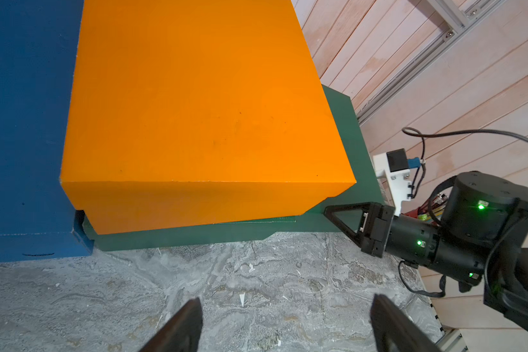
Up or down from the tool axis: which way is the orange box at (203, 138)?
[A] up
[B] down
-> A
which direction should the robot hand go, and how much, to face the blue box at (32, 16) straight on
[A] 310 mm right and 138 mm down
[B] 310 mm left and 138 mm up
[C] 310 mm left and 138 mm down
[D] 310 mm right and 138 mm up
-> B
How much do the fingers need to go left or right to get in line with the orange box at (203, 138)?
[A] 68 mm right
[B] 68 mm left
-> B
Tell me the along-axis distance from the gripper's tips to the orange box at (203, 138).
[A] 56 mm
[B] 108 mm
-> B
